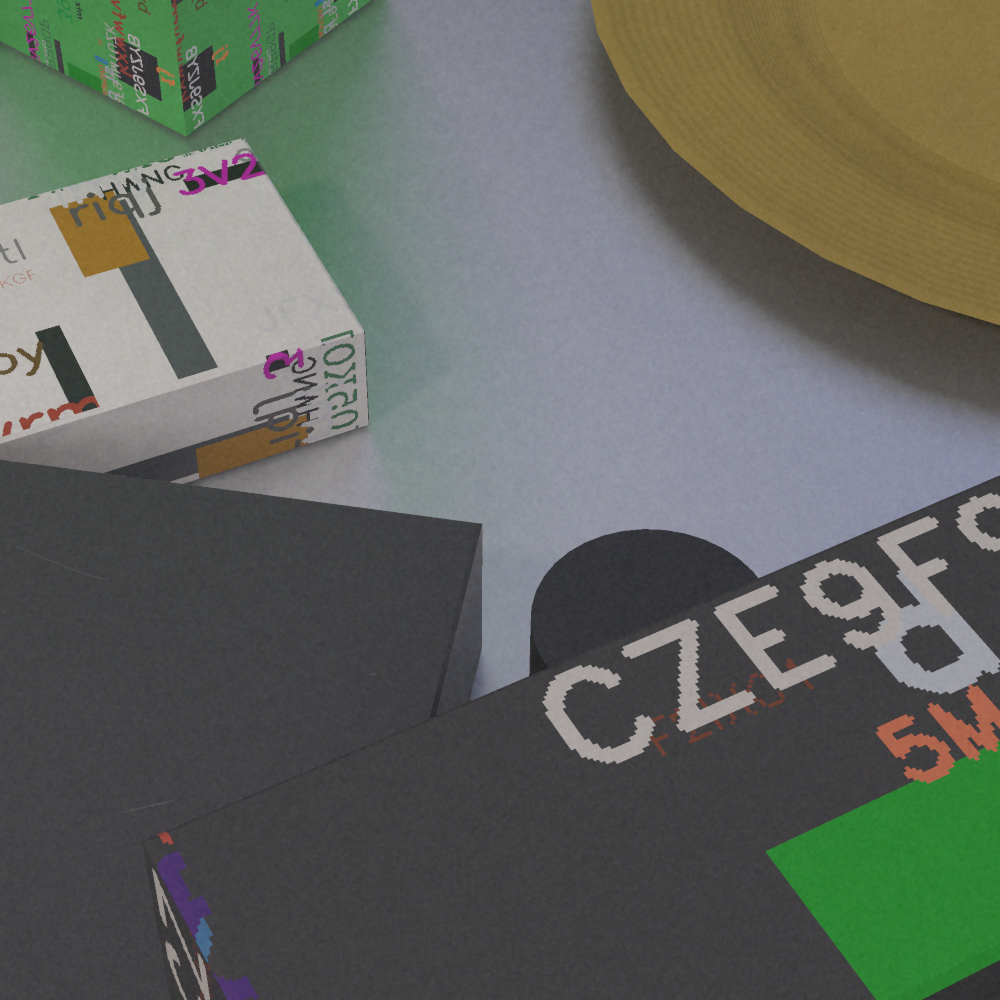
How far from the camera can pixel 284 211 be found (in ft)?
1.586

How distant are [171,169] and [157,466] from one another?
0.069 metres

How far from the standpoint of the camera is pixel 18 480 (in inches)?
16.53

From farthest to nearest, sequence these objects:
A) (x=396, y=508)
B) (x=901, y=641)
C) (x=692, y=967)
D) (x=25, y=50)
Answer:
(x=25, y=50) → (x=396, y=508) → (x=901, y=641) → (x=692, y=967)

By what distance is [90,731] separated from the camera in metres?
0.382

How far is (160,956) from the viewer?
13.93 inches

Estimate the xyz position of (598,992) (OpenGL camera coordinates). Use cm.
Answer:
(0.7, -3.6, -17.4)

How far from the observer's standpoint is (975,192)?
0.521m

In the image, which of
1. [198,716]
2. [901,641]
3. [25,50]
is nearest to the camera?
[901,641]

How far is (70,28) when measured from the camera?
1.786 ft

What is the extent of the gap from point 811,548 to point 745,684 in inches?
10.53

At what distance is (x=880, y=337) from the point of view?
49.9 centimetres

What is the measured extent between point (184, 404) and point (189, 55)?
11.1 cm

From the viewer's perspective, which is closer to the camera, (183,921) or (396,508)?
(183,921)

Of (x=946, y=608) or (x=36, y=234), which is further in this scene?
(x=36, y=234)

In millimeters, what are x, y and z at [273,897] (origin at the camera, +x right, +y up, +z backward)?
(-17, -30, -180)

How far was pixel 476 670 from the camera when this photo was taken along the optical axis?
0.436 m

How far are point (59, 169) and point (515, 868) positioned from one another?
0.381 metres

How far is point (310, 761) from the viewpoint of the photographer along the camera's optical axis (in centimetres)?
37.8

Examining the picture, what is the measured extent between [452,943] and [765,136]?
37.2 centimetres

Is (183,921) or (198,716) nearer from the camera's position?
(183,921)

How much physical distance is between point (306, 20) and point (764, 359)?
146 millimetres

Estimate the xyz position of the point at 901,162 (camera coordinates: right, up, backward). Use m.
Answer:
(0.089, 0.075, -0.526)
